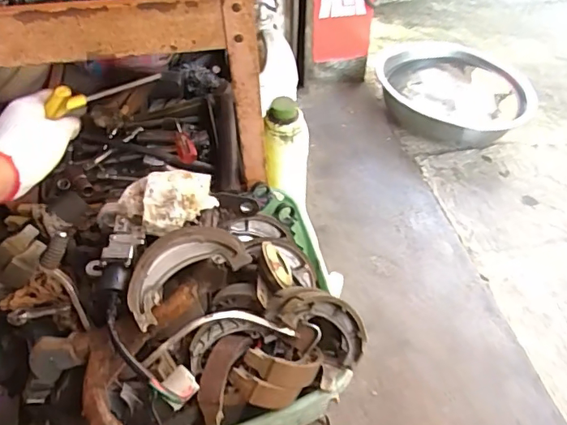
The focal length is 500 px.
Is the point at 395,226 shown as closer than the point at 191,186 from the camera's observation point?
No

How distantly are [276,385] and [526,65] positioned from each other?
137.6 cm

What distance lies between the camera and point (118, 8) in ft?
1.748

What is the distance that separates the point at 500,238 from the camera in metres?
0.918

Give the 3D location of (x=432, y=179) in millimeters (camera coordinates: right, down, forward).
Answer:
(308, -68, 1020)

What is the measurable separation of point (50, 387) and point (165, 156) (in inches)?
16.08

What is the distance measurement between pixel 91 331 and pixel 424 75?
0.963m

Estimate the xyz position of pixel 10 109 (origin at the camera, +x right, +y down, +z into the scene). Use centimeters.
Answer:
(-29.2, -11.0, 55.9)

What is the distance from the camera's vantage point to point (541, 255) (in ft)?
2.920

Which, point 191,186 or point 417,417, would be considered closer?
point 191,186

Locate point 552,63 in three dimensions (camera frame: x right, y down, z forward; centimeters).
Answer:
(85.0, -47.0, 153.7)

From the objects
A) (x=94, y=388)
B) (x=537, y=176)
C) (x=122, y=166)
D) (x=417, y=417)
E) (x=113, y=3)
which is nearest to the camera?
(x=94, y=388)

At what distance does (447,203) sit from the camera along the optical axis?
38.50 inches

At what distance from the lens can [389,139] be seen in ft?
3.605

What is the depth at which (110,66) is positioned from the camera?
95.3 centimetres

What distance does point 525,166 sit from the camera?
3.501 ft

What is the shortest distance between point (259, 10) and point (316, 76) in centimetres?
28.9

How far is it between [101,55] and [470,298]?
2.148 ft

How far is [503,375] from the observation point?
28.50 inches

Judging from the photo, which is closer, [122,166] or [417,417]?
[417,417]

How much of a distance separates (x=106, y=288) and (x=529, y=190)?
33.85 inches

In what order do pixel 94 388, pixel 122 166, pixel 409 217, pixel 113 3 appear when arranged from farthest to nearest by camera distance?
pixel 409 217 → pixel 122 166 → pixel 113 3 → pixel 94 388

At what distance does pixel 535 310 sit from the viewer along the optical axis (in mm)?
814
